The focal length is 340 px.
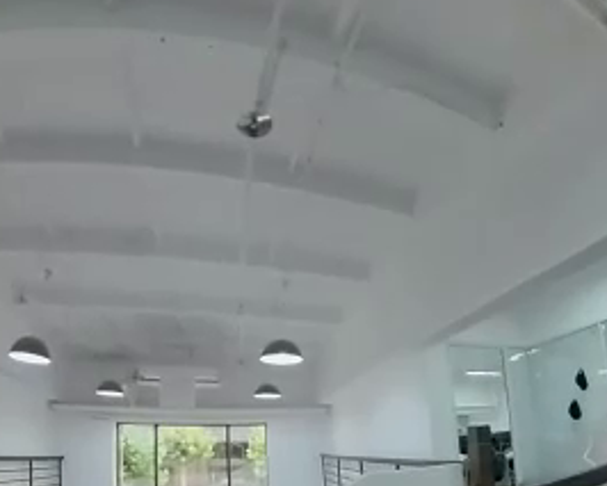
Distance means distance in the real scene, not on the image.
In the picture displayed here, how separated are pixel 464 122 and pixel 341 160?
4.229 ft

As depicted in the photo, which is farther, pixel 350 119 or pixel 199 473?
pixel 199 473

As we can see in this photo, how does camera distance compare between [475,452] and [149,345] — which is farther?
[149,345]

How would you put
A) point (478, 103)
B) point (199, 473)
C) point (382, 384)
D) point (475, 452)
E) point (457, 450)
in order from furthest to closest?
1. point (199, 473)
2. point (382, 384)
3. point (457, 450)
4. point (478, 103)
5. point (475, 452)

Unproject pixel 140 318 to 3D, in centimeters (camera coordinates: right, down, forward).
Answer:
(-308.8, 122.5, 665.0)

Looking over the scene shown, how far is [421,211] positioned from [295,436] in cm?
554.6

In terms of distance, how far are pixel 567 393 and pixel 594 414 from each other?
1.675 ft

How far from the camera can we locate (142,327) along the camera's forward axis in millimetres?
6828

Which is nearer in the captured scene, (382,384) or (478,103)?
(478,103)

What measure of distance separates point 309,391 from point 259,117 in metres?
6.41

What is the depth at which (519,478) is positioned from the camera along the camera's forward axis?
3.09 metres

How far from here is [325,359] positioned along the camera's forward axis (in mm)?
7166

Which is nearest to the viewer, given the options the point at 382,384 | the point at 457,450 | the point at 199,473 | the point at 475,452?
the point at 475,452

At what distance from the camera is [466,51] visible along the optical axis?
2.44m

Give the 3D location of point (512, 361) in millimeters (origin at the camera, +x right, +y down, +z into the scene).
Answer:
(2891, 1579, 4042)

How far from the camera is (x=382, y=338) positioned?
4394 mm

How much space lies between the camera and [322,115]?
329.7cm

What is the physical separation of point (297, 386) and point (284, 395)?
1.174 feet

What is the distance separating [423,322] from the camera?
3325mm

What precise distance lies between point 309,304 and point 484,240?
13.934 feet

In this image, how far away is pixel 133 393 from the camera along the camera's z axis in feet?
23.76

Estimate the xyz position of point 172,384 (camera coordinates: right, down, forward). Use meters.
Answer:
(-2.776, 2.623, 6.864)

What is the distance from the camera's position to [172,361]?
7.26 metres
